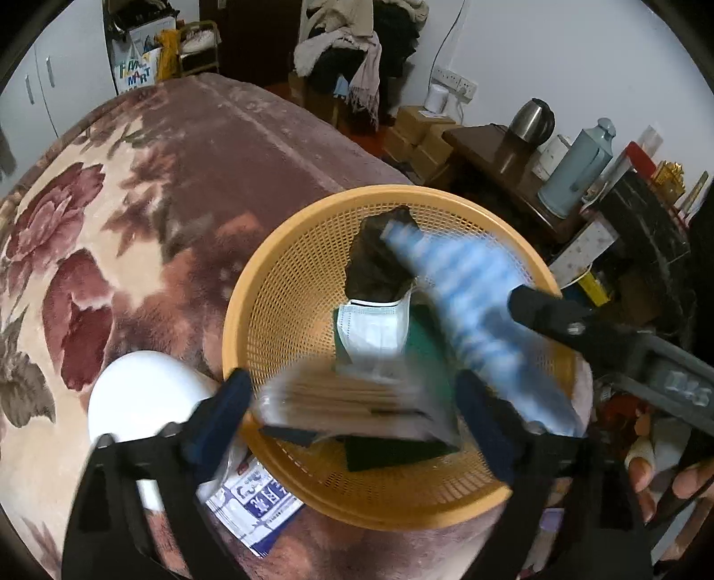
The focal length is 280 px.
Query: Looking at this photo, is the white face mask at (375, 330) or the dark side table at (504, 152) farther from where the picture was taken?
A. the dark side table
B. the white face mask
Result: A. the dark side table
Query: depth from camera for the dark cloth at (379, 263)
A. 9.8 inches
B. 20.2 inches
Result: A. 9.8 inches
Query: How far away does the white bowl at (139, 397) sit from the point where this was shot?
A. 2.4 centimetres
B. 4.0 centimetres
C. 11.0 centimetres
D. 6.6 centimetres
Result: C. 11.0 centimetres
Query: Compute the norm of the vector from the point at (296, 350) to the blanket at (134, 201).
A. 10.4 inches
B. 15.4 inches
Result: B. 15.4 inches
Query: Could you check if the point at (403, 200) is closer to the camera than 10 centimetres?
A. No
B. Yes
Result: A. No
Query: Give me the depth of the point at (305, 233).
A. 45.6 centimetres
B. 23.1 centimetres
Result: B. 23.1 centimetres
